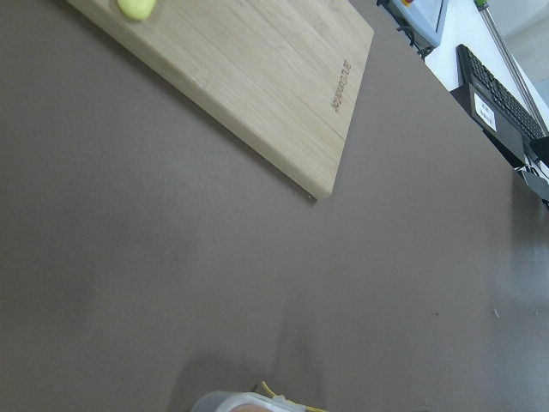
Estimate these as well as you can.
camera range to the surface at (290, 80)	35 centimeters
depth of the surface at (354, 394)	33 centimeters
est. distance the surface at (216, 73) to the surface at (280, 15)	11 centimeters
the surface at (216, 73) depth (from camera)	30 centimeters
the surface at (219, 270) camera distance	28 centimeters
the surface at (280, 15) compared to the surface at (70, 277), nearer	The surface at (70, 277)
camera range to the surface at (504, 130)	83 centimeters
